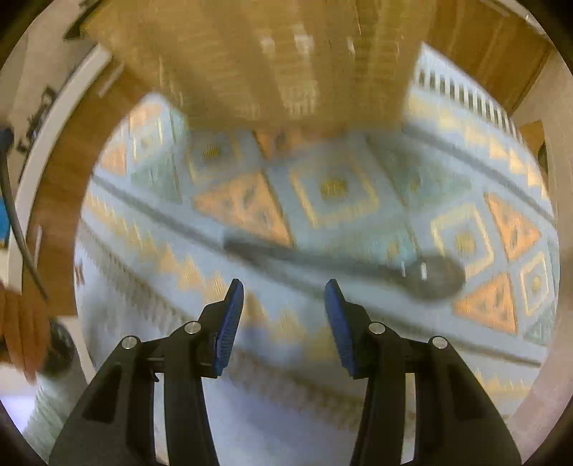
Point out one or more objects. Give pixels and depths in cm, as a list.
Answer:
- basket [269,65]: 9.6 cm
- patterned mat [337,190]: 14.1 cm

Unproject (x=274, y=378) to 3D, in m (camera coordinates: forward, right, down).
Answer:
(0.130, -0.008, 0.101)

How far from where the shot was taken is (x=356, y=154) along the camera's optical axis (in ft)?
0.465

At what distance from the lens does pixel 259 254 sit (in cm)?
14.6

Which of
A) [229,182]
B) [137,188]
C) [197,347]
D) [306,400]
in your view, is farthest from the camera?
[137,188]

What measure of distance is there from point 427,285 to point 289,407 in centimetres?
12.8

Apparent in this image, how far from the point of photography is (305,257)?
139 mm

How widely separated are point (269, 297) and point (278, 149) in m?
0.105

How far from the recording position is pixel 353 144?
5.64 inches

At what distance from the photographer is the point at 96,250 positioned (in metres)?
0.196

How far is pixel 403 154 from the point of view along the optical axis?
0.134 m

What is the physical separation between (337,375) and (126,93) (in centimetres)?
65.6

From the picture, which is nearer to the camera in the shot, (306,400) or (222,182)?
(306,400)

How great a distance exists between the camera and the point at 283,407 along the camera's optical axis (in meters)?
0.125

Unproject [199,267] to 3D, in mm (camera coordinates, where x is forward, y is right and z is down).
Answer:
(155, -65, 25)

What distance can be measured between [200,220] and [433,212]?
0.170m

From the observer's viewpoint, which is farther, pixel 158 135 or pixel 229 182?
pixel 158 135

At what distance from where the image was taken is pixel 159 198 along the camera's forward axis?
17.7 cm
